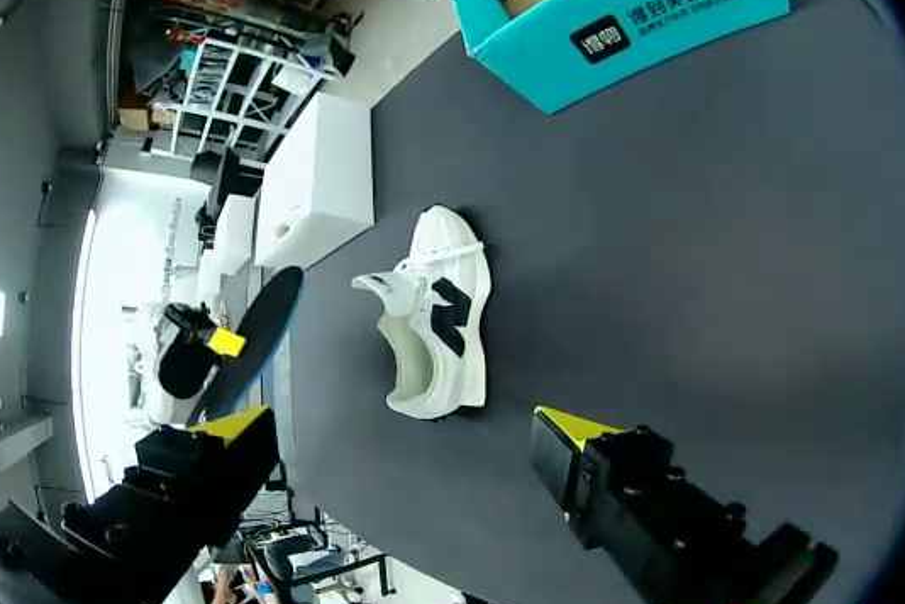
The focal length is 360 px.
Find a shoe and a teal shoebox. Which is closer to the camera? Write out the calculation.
Shoe: at (434, 294), depth ≈ 43.9 cm
Teal shoebox: at (600, 9), depth ≈ 22.4 cm
Depths: 22.4 < 43.9
Answer: teal shoebox
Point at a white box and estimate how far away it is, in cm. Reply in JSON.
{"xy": [317, 178], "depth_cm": 63.3}
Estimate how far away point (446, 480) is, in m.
0.481
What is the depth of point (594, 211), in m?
0.353
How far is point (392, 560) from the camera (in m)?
1.713
